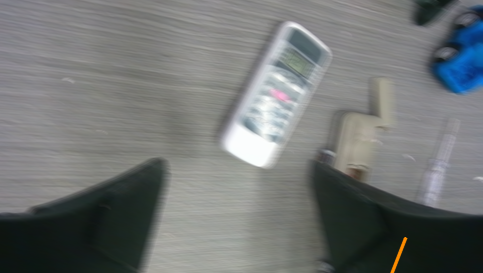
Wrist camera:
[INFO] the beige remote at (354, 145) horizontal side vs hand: Right.
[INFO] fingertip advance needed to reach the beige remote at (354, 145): 3.0 inches.
